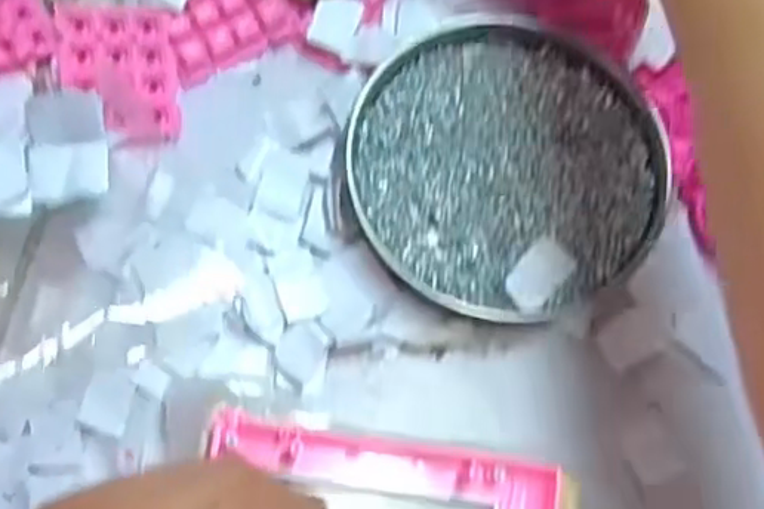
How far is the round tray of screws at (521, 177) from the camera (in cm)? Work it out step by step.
Edges: (342, 169), (672, 169)
Real size ≈ 14.4 cm
Size in pixels = 672 - 342 = 330 px
Focal length ≈ 870 px
Distance = focal length * real size / size in pixels = 870 * 14.4 / 330 = 38.0 cm
